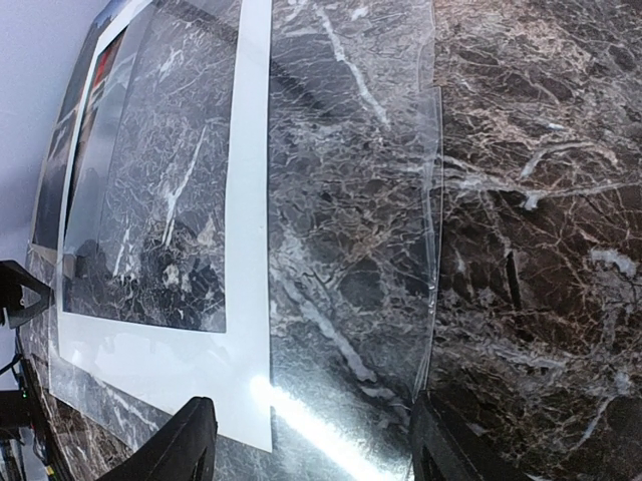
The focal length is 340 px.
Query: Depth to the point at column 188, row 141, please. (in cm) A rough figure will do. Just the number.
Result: 18
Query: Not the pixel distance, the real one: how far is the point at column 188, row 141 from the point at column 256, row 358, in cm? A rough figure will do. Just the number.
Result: 13
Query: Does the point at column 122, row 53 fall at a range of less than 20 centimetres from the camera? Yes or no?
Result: No.
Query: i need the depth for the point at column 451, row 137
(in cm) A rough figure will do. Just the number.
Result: 10
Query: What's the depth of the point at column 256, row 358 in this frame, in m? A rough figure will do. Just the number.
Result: 0.14
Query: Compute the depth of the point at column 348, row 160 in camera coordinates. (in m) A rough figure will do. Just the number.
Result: 0.12
